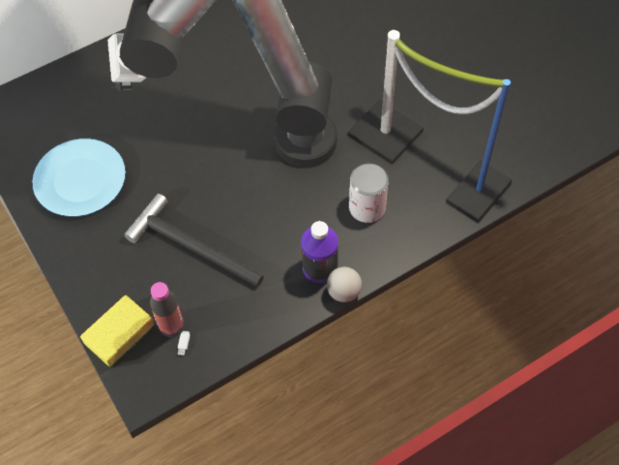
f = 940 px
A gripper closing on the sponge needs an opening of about 0.3 feet.
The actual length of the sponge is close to 0.4 feet.
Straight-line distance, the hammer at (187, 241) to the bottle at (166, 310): 0.7 feet.
